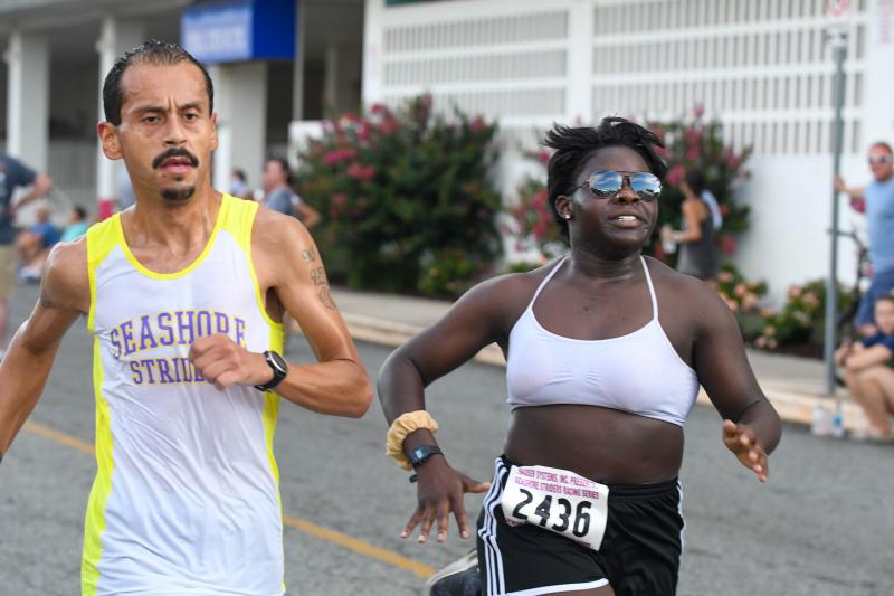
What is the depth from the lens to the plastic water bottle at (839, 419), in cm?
1104.7
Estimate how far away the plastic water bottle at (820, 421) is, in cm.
1110.2
